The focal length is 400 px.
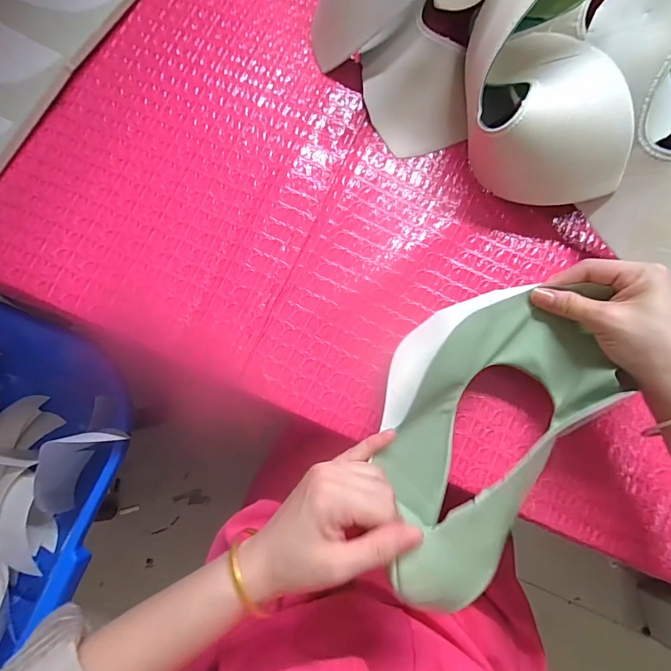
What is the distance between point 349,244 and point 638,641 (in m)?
1.275

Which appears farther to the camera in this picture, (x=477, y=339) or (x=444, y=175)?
(x=444, y=175)

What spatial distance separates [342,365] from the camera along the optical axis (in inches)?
13.17

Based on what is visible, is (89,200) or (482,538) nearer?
(482,538)

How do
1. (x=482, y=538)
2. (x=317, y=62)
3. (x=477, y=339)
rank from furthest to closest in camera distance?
1. (x=317, y=62)
2. (x=477, y=339)
3. (x=482, y=538)

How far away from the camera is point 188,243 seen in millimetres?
355

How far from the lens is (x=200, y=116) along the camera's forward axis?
1.244 feet

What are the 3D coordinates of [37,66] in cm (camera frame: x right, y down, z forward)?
(-27.4, -24.8, 36.4)

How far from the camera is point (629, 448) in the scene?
321mm

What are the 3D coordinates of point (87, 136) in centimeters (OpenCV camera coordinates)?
(-23.4, -18.8, 37.4)

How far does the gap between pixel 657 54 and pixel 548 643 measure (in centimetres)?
133.9

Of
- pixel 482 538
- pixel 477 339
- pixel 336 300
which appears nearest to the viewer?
pixel 482 538

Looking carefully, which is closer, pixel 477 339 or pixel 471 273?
pixel 477 339

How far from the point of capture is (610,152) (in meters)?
0.299

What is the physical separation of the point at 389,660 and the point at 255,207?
41.0 cm

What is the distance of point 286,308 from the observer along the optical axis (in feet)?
1.126

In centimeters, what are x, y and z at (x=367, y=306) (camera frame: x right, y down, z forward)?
(2.8, -2.5, 34.2)

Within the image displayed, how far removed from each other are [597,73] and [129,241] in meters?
0.403

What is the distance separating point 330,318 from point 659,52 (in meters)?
0.306

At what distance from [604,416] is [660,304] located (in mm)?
113

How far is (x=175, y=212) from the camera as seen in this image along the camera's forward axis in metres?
0.360

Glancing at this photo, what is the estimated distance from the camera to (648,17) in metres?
0.291

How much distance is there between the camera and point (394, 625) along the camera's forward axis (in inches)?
14.54
